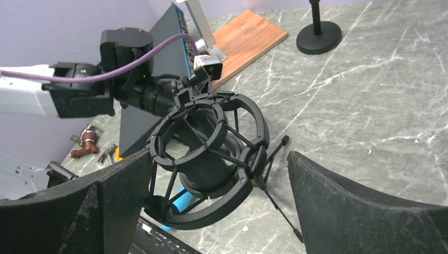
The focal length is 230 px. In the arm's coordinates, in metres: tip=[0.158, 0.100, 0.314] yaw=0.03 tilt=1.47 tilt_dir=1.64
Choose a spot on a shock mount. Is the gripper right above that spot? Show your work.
Shock mount: at (206, 153)
Where the gripper would land: (297, 231)
Offset right in the image ≈ -0.004 m
Offset up in the image ≈ -0.002 m
Image right, in the arm's axes = (cos(yaw), sin(yaw)) = (cos(0.03), sin(0.03)) = (1.000, 0.030)
Image up, in the arm's axes = (-sin(yaw), cos(yaw)) = (-0.030, 1.000)
Move = offset right × image right + offset up × image up = -0.004 × (1.000, 0.030) + (-0.002) × (-0.030, 1.000) = (-0.004, -0.002) m
Goal = tip + move = (0.158, 0.100) + (-0.004, -0.002) = (0.154, 0.098) m
Length of the move = √((-0.004)² + (-0.002)²) = 0.004 m
Lined up (within 0.02 m)? 0.004 < 0.02, so yes
